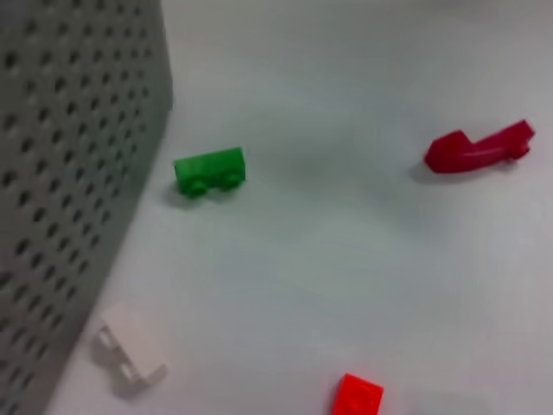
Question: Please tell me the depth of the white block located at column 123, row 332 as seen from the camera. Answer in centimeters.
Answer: It's about 20.3 centimeters away.

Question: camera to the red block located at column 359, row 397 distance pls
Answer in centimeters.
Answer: About 19.8 centimeters.

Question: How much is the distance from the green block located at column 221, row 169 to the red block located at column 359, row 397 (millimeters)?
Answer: Roughly 110 millimeters in a straight line.

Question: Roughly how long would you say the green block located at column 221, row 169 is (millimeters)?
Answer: Estimated 30 millimeters.

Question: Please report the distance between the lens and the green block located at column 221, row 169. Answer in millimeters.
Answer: Maybe 235 millimeters.

